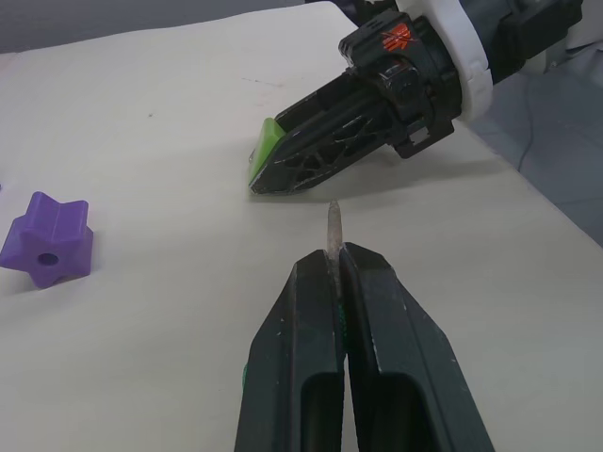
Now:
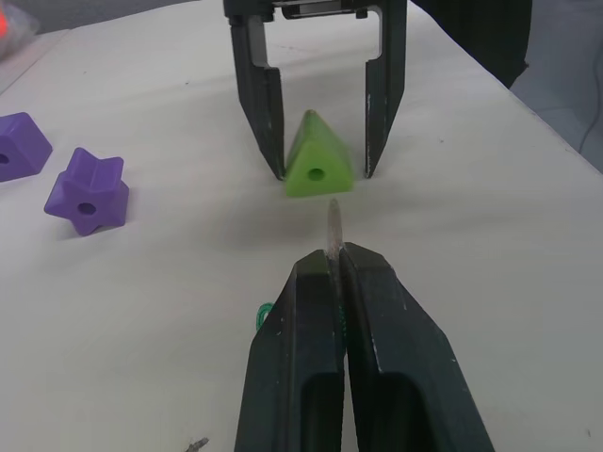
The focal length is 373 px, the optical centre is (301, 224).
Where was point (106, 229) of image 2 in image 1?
[70, 279]
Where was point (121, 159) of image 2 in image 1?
[85, 202]
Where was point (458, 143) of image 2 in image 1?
[430, 182]
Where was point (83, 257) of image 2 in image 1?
[43, 313]
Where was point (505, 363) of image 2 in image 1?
[499, 411]
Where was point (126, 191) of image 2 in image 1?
[91, 236]
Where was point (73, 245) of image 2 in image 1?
[31, 297]
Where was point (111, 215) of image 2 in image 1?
[76, 264]
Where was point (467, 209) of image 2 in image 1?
[446, 250]
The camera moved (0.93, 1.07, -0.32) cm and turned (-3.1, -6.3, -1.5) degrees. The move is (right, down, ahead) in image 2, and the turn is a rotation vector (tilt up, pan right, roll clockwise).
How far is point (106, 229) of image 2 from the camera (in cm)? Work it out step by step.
In image 1: (70, 279)
Lens distortion: small
Without the rotation = (70, 279) rotated by (3.1, 6.3, 1.5) degrees = (123, 251)
Disparity in y = 251 - 229 = 22 px
Pixels from centre = 251 - 224 = 27 px
Depth = (focal length · move down - pixels from centre · move ahead) / disparity = (373 · 1.07 - 27 · (-0.32)) / 22 = (399.11 - (-8.64)) / 22 = 407.75 / 22 = 18.5 cm
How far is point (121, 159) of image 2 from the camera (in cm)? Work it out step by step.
In image 1: (85, 202)
Lens distortion: small
Without the rotation = (85, 202) rotated by (3.1, 6.3, 1.5) degrees = (137, 179)
Disparity in y = 179 - 159 = 20 px
Pixels from centre = 179 - 224 = -45 px
Depth = (focal length · move down - pixels from centre · move ahead) / disparity = (373 · 1.07 - (-45) · (-0.32)) / 20 = (399.11 - 14.4) / 20 = 384.71 / 20 = 19.2 cm
